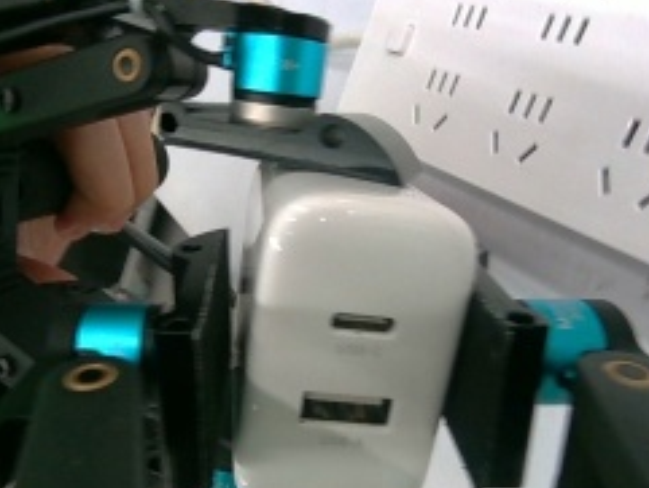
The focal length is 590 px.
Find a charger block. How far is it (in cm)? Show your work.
Location: (351, 335)
Edges: (244, 335), (450, 373)
Span in pixels = √((450 − 244)² + (373 − 335)²) = 209 px
Real span ≈ 2.4 cm
Depth = focal length × real span / span in pixels = 590 × 2.4 / 209 = 6.8 cm
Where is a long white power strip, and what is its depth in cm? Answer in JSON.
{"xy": [634, 93], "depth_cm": 16.2}
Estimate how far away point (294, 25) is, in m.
0.07
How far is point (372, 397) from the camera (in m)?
0.06
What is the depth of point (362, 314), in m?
0.06
